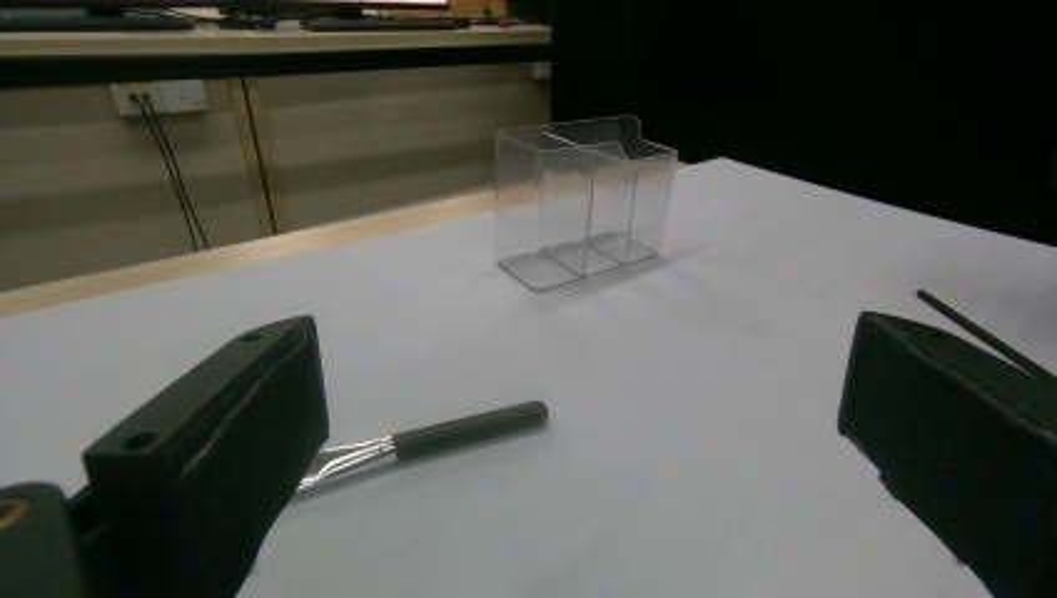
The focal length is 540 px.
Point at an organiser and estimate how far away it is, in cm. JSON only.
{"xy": [584, 175], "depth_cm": 35.6}
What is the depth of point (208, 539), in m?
0.061
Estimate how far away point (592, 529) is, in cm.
21.5
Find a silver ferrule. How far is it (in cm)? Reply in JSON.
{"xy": [347, 459], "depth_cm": 23.8}
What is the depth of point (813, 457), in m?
0.254
